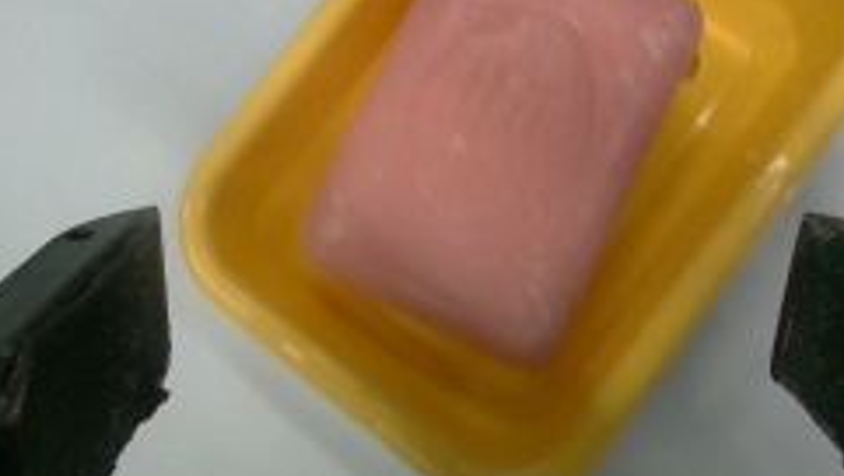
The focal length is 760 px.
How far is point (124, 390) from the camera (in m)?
0.085
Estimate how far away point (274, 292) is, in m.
0.151
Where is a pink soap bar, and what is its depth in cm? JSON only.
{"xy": [541, 43], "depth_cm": 14.0}
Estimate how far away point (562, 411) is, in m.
0.141
